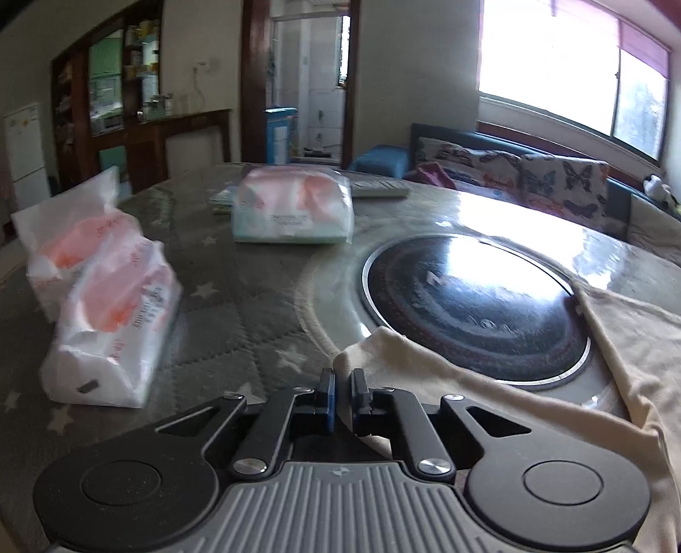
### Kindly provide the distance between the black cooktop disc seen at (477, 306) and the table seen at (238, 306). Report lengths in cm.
19.7 centimetres

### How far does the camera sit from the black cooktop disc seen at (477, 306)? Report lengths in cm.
25.5 centimetres

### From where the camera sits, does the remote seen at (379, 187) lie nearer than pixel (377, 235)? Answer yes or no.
no

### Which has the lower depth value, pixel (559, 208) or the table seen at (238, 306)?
the table seen at (238, 306)

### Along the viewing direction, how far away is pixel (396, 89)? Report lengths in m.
1.629 metres

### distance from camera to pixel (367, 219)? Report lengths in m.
0.389 metres

